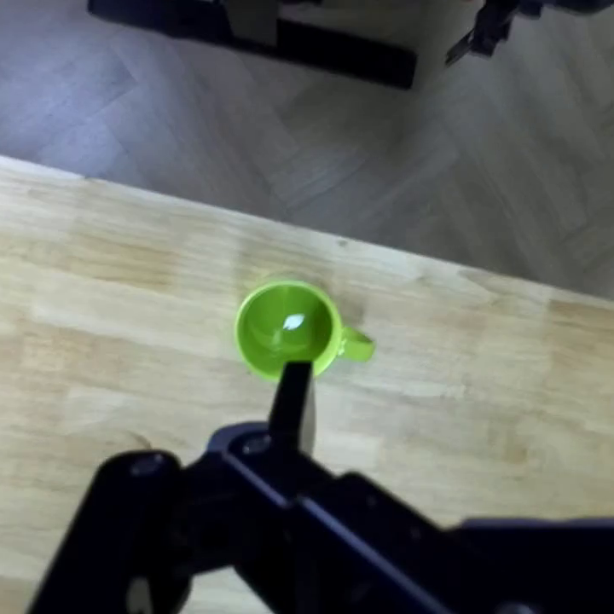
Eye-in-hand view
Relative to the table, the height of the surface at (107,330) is 0 cm.
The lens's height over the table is 59 cm.
